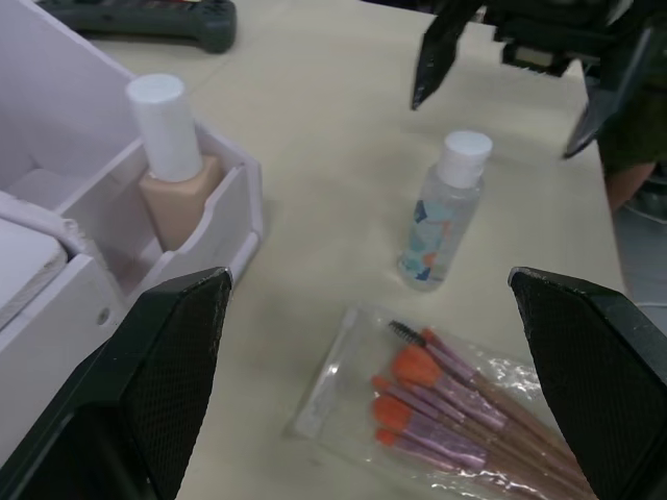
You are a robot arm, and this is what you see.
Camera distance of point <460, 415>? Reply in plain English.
The distance from the camera to point <460, 415> is 21 cm.

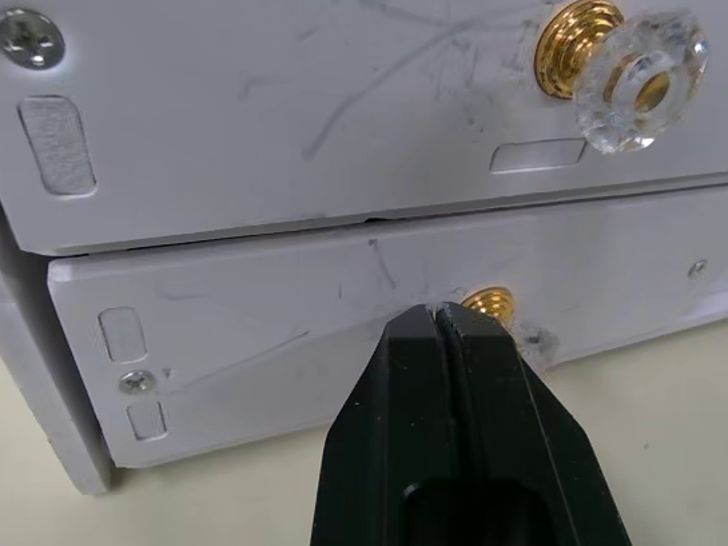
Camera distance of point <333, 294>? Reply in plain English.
The distance from the camera to point <333, 294> is 9 cm.

